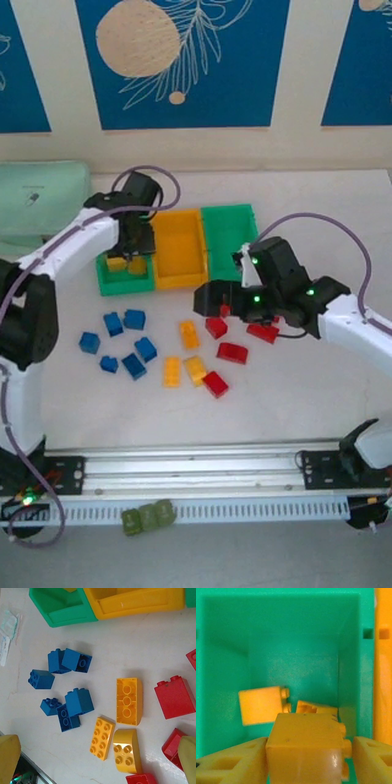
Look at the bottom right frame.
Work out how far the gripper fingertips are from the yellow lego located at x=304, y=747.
0.9 in.
